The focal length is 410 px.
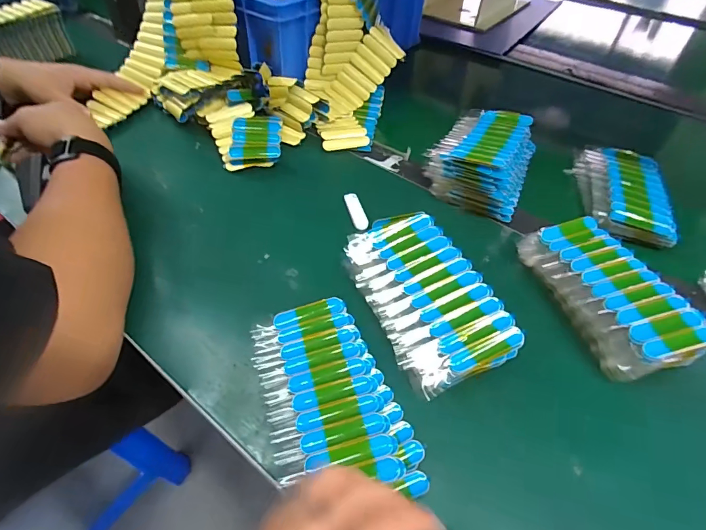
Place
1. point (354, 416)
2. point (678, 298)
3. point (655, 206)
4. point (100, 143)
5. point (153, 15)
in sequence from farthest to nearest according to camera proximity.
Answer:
point (153, 15)
point (655, 206)
point (100, 143)
point (678, 298)
point (354, 416)

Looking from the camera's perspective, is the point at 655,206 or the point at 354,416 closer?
the point at 354,416

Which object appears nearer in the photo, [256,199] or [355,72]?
[256,199]

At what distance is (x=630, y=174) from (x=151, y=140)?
0.618 m

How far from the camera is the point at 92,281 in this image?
0.328 m

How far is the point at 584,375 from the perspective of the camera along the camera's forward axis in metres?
0.352

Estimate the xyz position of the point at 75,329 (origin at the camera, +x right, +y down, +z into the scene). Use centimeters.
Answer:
(-20.6, 4.8, 29.8)

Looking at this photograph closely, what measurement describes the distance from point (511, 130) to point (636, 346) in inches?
11.73

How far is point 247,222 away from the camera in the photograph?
0.521 m

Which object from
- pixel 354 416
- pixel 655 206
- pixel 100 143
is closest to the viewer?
pixel 354 416

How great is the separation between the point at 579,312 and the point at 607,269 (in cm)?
5.4

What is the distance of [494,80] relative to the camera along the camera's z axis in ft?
3.452

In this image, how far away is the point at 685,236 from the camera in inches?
65.99

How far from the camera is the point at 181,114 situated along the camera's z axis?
553 mm

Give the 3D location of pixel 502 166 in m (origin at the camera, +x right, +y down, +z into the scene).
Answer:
(0.164, -0.109, 0.451)

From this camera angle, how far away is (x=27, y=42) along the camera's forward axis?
657 mm

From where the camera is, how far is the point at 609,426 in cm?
33.2

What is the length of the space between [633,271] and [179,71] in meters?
0.621

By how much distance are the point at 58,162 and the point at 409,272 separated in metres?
0.357

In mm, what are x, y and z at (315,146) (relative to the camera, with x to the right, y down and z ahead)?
(-52, -162, 551)

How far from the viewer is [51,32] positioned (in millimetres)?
675

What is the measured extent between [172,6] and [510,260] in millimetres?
568
